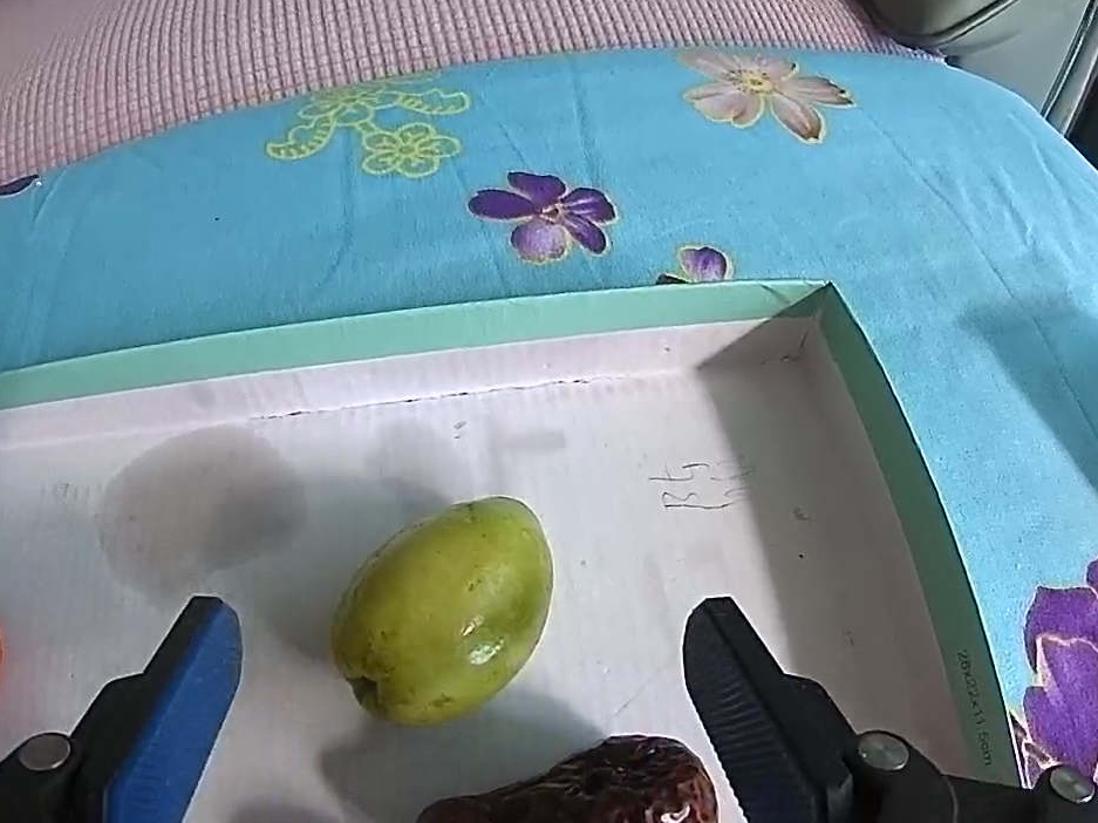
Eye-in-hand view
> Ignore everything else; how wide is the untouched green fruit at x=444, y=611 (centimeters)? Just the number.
4.7
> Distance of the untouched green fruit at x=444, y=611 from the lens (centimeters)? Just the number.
12.5
